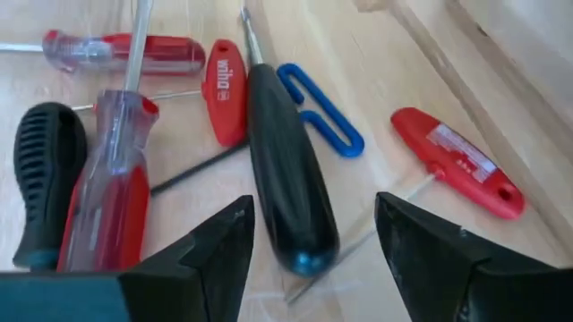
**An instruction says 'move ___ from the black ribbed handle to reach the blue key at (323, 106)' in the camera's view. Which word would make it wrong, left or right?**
left

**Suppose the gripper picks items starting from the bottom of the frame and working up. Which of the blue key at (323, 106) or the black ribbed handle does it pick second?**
the blue key

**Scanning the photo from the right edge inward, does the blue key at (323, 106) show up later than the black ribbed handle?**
no

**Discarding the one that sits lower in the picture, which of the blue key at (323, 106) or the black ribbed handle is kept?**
the blue key

